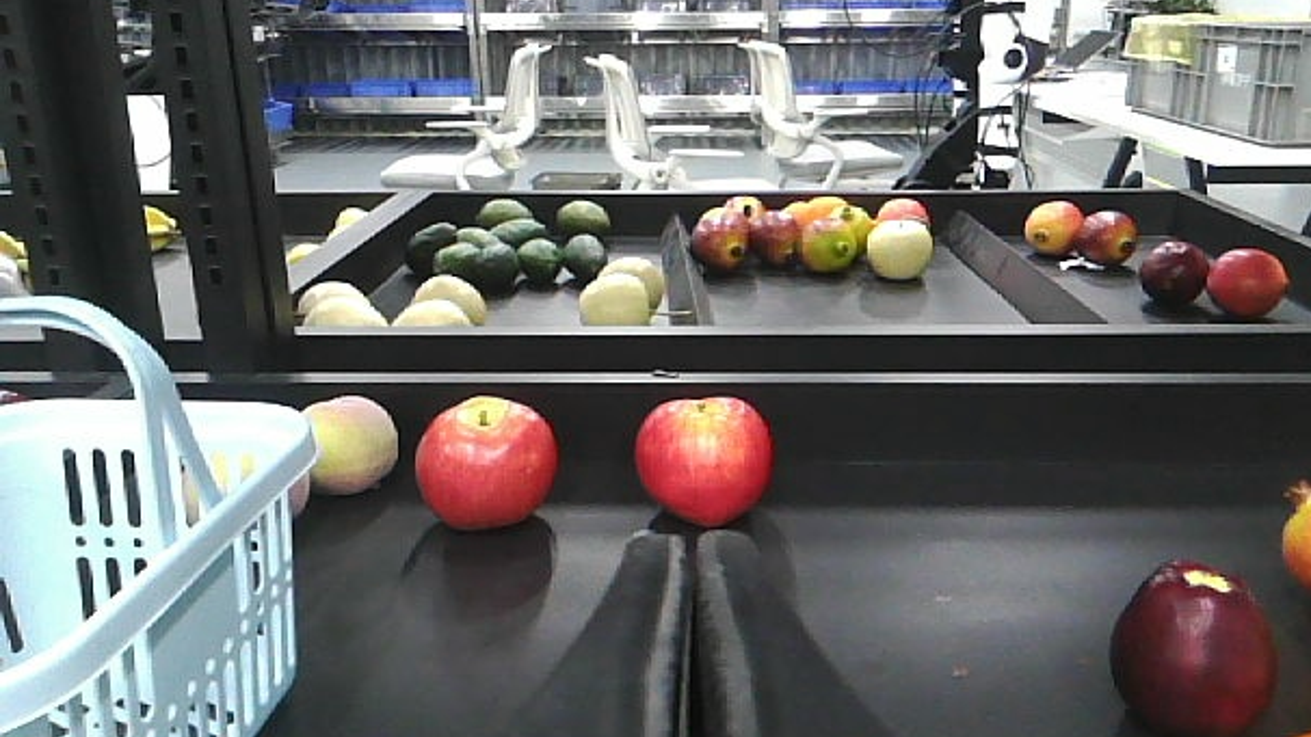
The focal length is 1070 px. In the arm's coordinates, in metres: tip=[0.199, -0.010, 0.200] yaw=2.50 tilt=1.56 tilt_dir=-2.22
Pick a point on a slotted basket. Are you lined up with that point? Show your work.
Slotted basket: at (146, 584)
Spot straight below the gripper: below the image
Gap right in the image ~ -0.199 m
Gap up in the image ~ 0.246 m
Image right, in the arm's axes = (cos(yaw), sin(yaw)) = (cos(2.50), sin(2.50)) = (-0.801, 0.598)
Image up, in the arm's axes = (-sin(yaw), cos(yaw)) = (-0.598, -0.801)
Move = gap right * image right + gap up * image up = -0.199 * (-0.801, 0.598) + 0.246 * (-0.598, -0.801) = (0.012, -0.316) m
New position = tip + move = (0.199, -0.010) + (0.012, -0.316) = (0.211, -0.326) m
Distance to move = sqrt(0.012**2 + (-0.316)**2) = 0.316 m
Lined up (within 0.02 m)? 0.316 >= 0.02, so no
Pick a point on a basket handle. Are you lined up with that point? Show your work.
Basket handle: at (46, 310)
Spot straight below the gripper: below the image
Gap right in the image ~ -0.241 m
Gap up in the image ~ 0.291 m
Image right, in the arm's axes = (cos(yaw), sin(yaw)) = (cos(2.50), sin(2.50)) = (-0.801, 0.598)
Image up, in the arm's axes = (-sin(yaw), cos(yaw)) = (-0.598, -0.801)
Move = gap right * image right + gap up * image up = -0.241 * (-0.801, 0.598) + 0.291 * (-0.598, -0.801) = (0.019, -0.377) m
New position = tip + move = (0.199, -0.010) + (0.019, -0.377) = (0.218, -0.387) m
Distance to move = sqrt(0.019**2 + (-0.377)**2) = 0.377 m
Lined up (within 0.02 m)? 0.377 >= 0.02, so no
